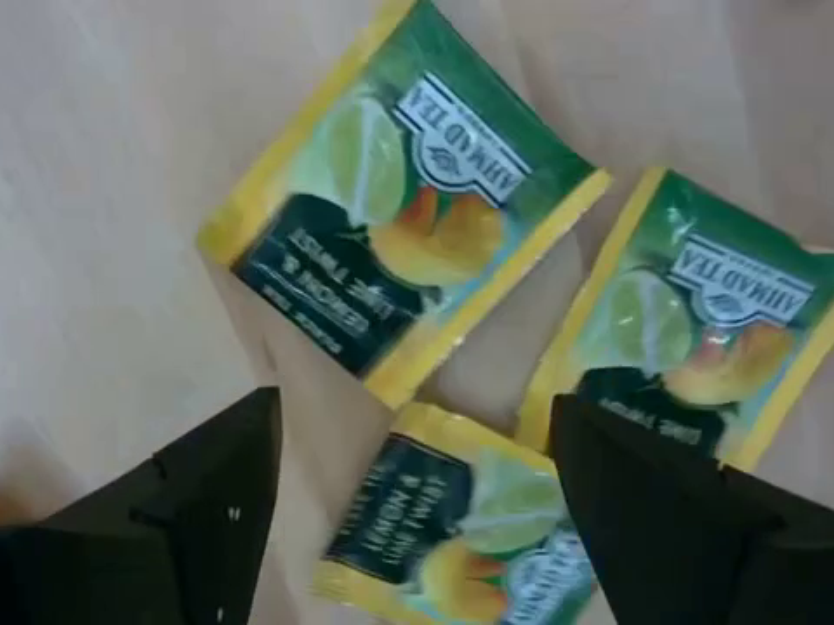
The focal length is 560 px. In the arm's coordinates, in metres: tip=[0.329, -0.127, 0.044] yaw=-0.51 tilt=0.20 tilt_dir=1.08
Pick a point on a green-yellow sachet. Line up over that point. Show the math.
Green-yellow sachet: at (464, 528)
Where the gripper would land: (414, 373)
Gap right in the image ≈ 0.015 m
Gap up in the image ≈ -0.044 m
Image right, in the arm's axes = (cos(yaw), sin(yaw)) = (cos(-0.51), sin(-0.51)) = (0.873, -0.488)
Image up, in the arm's axes = (-sin(yaw), cos(yaw)) = (0.488, 0.873)
Move = gap right · image right + gap up · image up = 0.015 · (0.873, -0.488) + (-0.044) · (0.488, 0.873) = (-0.008, -0.046) m
Goal = tip + move = (0.329, -0.127) + (-0.008, -0.046) = (0.321, -0.173) m
Length of the move = √((-0.008)² + (-0.046)²) = 0.047 m
Lined up already (within 0.02 m)? 0.047 ≥ 0.02, so no
